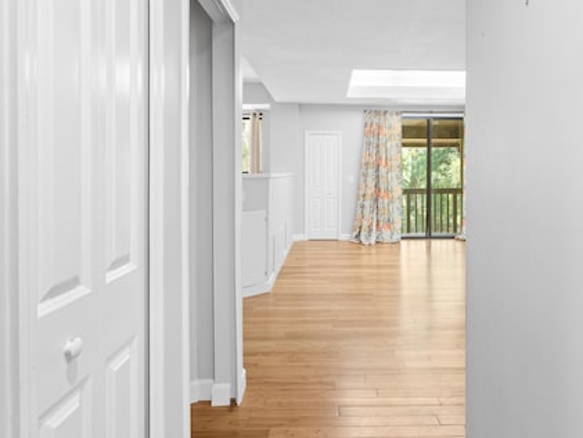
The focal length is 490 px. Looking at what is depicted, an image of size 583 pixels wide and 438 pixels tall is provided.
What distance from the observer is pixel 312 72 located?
6.08 meters

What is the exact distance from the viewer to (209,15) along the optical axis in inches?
96.1

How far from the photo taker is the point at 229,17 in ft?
8.00

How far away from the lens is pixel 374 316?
4060mm

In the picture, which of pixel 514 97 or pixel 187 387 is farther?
pixel 187 387

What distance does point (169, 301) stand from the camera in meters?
1.56

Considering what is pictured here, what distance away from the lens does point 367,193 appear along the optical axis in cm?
837

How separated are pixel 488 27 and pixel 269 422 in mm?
1963

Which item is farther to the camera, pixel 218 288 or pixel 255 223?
pixel 255 223

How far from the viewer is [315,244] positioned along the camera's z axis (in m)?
8.19

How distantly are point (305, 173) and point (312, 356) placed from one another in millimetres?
5681

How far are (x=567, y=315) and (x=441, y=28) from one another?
3803mm

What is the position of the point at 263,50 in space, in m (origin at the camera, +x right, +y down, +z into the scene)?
(-0.28, -1.77, 5.11)

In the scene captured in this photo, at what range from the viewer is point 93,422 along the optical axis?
3.69ft

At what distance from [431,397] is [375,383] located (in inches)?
13.2

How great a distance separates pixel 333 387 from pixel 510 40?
205cm

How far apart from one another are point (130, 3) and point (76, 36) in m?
0.32

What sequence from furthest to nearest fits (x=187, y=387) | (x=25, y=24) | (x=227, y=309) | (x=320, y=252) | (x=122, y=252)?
(x=320, y=252) > (x=227, y=309) > (x=187, y=387) > (x=122, y=252) > (x=25, y=24)

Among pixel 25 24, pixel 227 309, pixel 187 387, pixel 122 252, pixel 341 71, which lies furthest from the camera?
pixel 341 71

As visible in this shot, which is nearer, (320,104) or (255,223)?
(255,223)

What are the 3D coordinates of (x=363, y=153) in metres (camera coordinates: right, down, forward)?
(1.28, -1.17, 8.51)

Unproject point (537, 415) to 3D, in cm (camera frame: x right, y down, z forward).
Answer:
(63, 50, 121)

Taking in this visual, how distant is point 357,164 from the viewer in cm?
864
